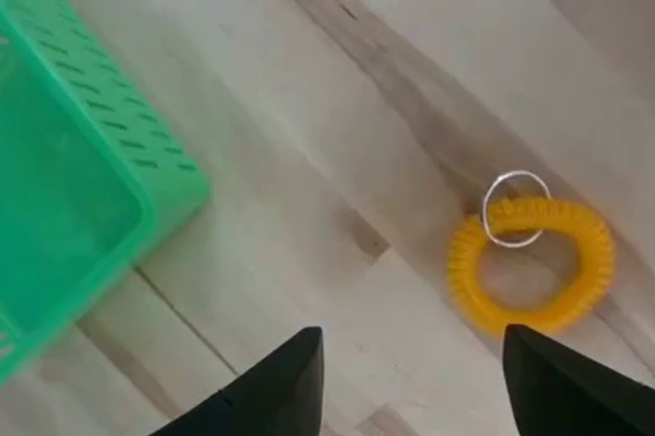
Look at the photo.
Give the along-axis distance from the fingertip plane to the orange keychain @ <530, 263>. Give it in inches. Answer in JSON.

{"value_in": 2.3}

Quick one: lateral offset from the jaws to the orange keychain @ <530, 263> in inches? Answer in JSON. Positive means right.

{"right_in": 1.6}

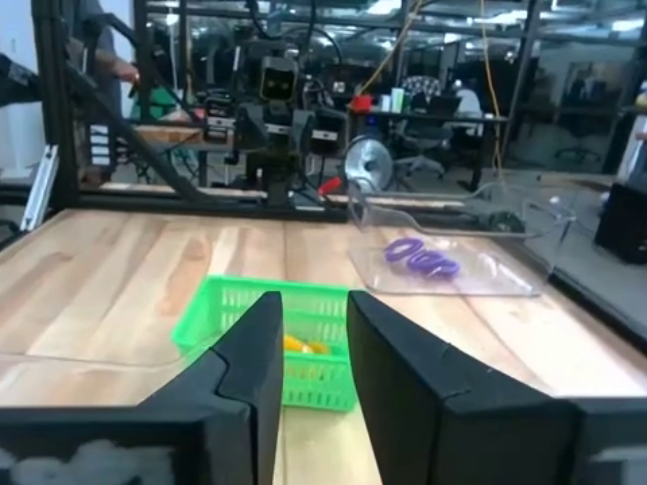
Give the along-axis distance from the fingertip plane to the green tray @ <316, 364>. Give it in inches. Answer in JSON.

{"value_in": 6.3}

